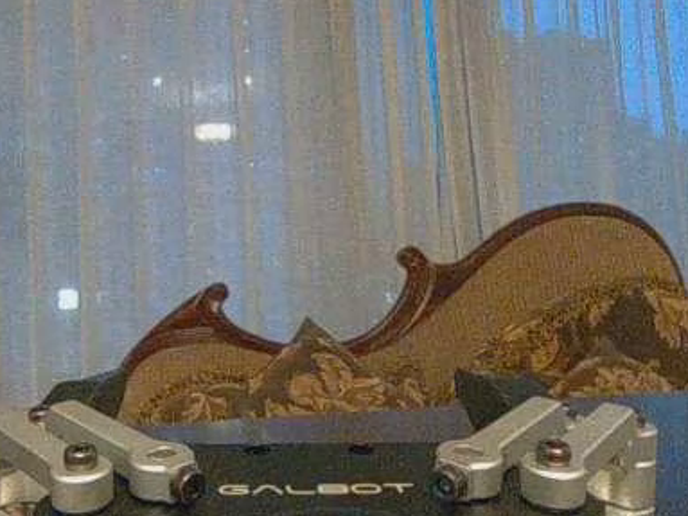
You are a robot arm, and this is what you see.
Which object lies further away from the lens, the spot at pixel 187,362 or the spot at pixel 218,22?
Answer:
The spot at pixel 218,22.
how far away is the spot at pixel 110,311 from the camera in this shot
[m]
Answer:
2.53 m.
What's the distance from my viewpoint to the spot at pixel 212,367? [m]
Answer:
1.90 m.
